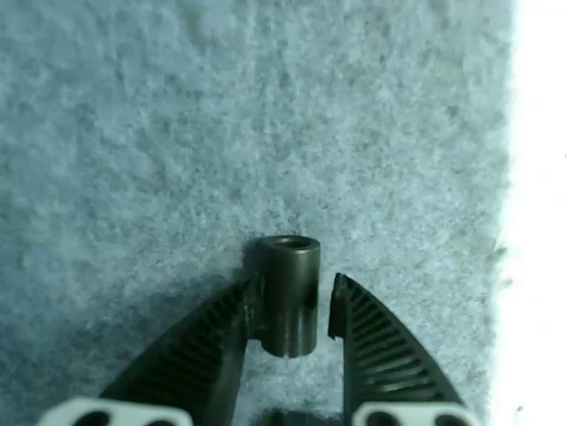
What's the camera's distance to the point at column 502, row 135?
roughly 138 mm
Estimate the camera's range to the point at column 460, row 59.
roughly 128 mm
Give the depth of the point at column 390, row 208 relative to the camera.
roughly 134 mm
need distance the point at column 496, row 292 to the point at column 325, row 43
roughly 109 mm
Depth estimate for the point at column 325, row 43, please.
roughly 118 mm
